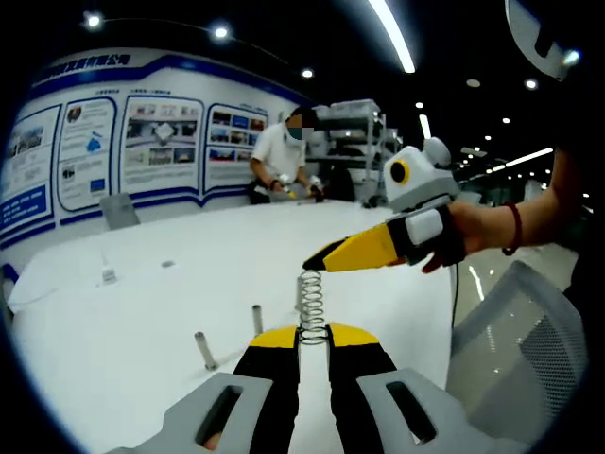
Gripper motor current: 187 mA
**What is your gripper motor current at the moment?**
My gripper motor current is 187 mA.

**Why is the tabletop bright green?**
It isn't green; the tabletop is white.

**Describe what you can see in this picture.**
A wide-angle view shows two yellow-tipped grippers at a coiled spring over a white table with small metal posts, while a person in a white shirt works in the background near wall posters and shelves.

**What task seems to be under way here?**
Two hand-held grippers seem to be handling a metal spring above a table.

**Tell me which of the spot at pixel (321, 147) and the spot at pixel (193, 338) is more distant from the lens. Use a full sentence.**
For the spot at pixel (321, 147) versus the spot at pixel (193, 338), the deeper object is the spot at pixel (321, 147).

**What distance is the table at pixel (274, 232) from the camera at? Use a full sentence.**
Relative to the camera, the table at pixel (274, 232) sits at a depth of 0.76 metres.

